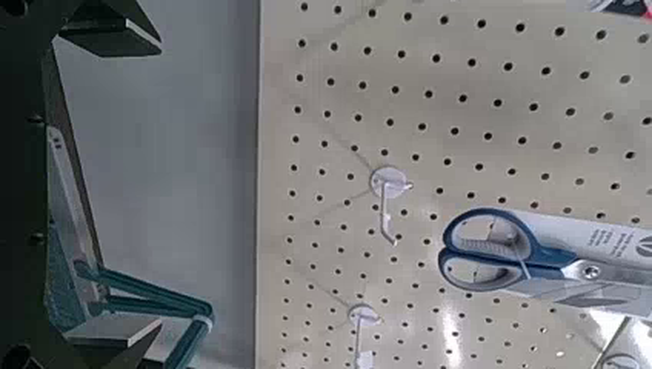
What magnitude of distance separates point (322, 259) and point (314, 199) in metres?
0.074

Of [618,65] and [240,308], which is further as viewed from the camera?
[240,308]

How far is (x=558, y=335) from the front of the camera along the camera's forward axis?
36.0cm

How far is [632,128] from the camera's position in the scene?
0.270 m

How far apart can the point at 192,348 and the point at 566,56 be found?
0.371 m

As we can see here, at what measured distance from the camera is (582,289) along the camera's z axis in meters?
0.242

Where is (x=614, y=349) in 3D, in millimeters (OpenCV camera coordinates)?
(306, 173, 355)

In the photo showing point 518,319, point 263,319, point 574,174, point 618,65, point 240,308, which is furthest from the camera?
point 240,308

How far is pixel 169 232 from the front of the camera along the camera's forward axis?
44.8cm

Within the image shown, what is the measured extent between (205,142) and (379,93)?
0.208 metres

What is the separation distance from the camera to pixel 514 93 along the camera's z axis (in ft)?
0.902

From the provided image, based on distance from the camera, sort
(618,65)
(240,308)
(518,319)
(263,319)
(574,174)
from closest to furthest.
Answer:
(618,65) → (574,174) → (518,319) → (263,319) → (240,308)

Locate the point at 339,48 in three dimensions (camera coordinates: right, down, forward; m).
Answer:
(0.009, -0.121, 0.286)

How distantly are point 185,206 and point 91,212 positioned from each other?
15.2 centimetres

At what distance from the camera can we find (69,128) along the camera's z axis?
410 mm

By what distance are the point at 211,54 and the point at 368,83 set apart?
0.554 feet

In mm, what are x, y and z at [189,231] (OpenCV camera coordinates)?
(-182, 57, 439)

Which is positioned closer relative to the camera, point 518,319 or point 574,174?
point 574,174

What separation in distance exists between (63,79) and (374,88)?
362 millimetres

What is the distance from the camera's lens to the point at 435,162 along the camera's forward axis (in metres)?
0.309

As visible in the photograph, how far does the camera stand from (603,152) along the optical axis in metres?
0.281

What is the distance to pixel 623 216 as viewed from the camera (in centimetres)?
29.8

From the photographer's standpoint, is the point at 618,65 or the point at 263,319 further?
the point at 263,319
